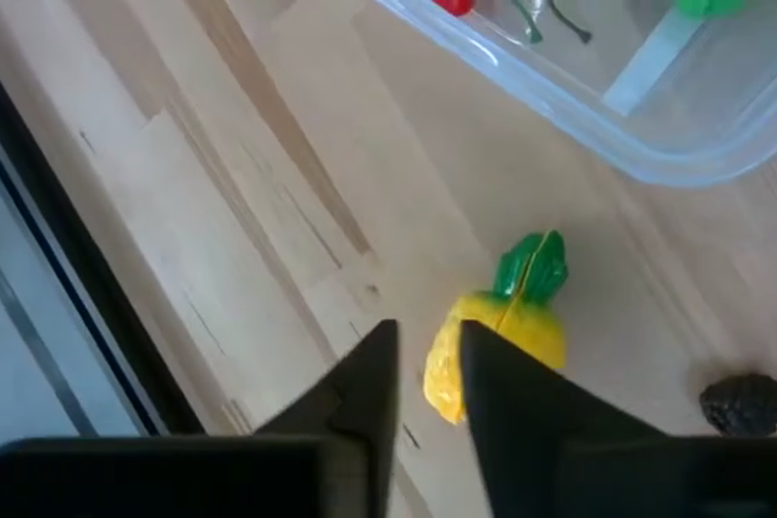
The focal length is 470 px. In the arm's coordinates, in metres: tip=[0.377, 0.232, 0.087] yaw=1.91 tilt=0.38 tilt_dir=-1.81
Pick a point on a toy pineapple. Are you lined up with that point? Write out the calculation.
Toy pineapple: at (508, 308)
Where the gripper would land: (483, 287)
Gap right in the picture ≈ 0.010 m
Gap up in the picture ≈ -0.007 m
Picture right, in the arm's axes = (cos(yaw), sin(yaw)) = (cos(1.91), sin(1.91)) = (-0.333, 0.943)
Picture up, in the arm's axes = (-sin(yaw), cos(yaw)) = (-0.943, -0.333)
Move = gap right · picture right + gap up · picture up = 0.010 · (-0.333, 0.943) + (-0.007) · (-0.943, -0.333) = (0.003, 0.012) m
Goal = tip + move = (0.377, 0.232) + (0.003, 0.012) = (0.380, 0.244) m
Length of the move = √(0.003² + 0.012²) = 0.012 m
Lined up (within 0.02 m)? 0.012 < 0.02, so yes
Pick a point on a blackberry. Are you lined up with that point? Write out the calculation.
Blackberry: at (741, 402)
Where the gripper would land: (483, 287)
Gap right in the picture ≈ 0.094 m
Gap up in the picture ≈ -0.041 m
Picture right, in the arm's axes = (cos(yaw), sin(yaw)) = (cos(1.91), sin(1.91)) = (-0.333, 0.943)
Picture up, in the arm's axes = (-sin(yaw), cos(yaw)) = (-0.943, -0.333)
Move = gap right · picture right + gap up · picture up = 0.094 · (-0.333, 0.943) + (-0.041) · (-0.943, -0.333) = (0.007, 0.102) m
Goal = tip + move = (0.377, 0.232) + (0.007, 0.102) = (0.384, 0.334) m
Length of the move = √(0.007² + 0.102²) = 0.102 m
Lined up (within 0.02 m)? 0.102 ≥ 0.02, so no
